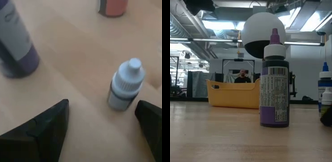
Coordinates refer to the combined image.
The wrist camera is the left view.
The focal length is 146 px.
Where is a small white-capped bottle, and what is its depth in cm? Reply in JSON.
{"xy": [125, 85], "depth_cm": 6.7}
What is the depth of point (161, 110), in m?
0.079
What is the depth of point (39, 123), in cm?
6.3
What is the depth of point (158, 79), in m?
0.105
